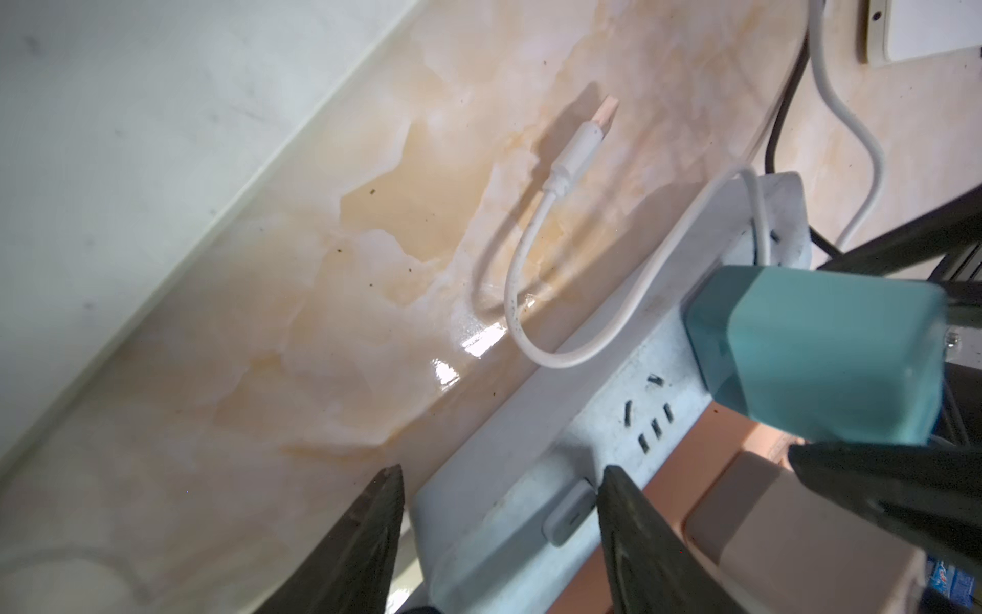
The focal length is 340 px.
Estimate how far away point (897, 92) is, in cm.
21.7
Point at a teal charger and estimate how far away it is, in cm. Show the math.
Location: (820, 350)
Endpoints: (804, 437), (821, 272)
Size in the image = √((821 − 804)² + (437 − 272)²) = 166 px
Real size ≈ 4.1 cm
Distance from the camera = focal length × real size ÷ size in the image = 340 × 4.1 ÷ 166 = 8.4 cm
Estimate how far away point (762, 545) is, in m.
0.106
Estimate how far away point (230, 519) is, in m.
0.081
